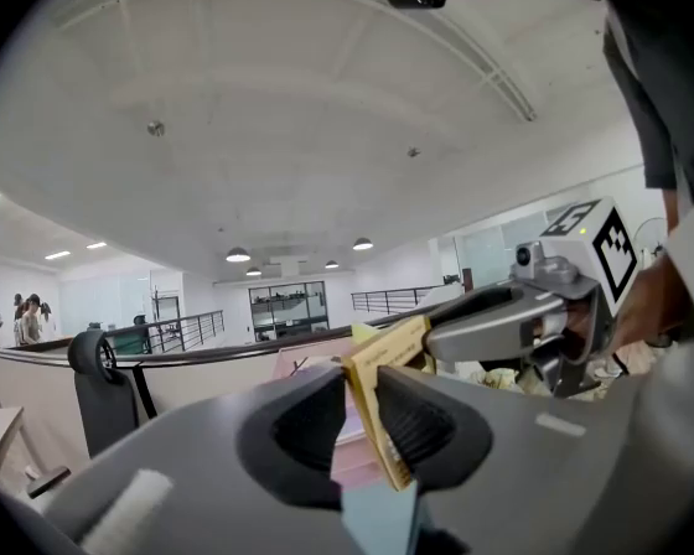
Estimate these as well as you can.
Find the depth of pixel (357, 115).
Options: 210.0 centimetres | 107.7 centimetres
210.0 centimetres
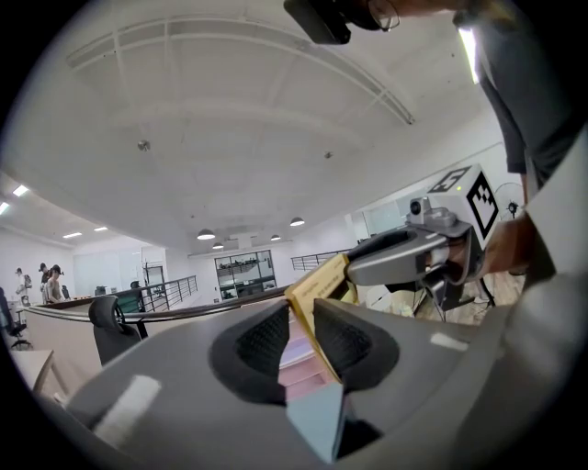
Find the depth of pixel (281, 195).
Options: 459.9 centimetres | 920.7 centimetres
459.9 centimetres
